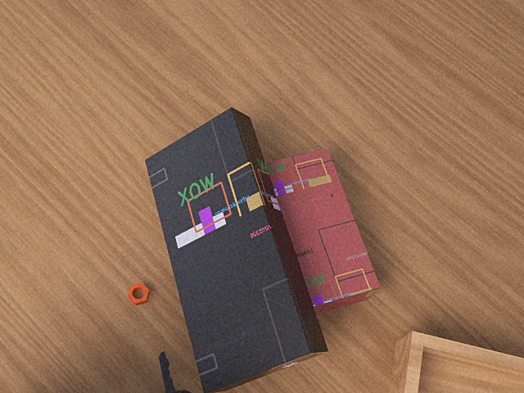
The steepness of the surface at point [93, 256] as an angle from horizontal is 0°.
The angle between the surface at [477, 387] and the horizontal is 0°.
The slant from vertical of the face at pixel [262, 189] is 36°.
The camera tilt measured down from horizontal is 66°.
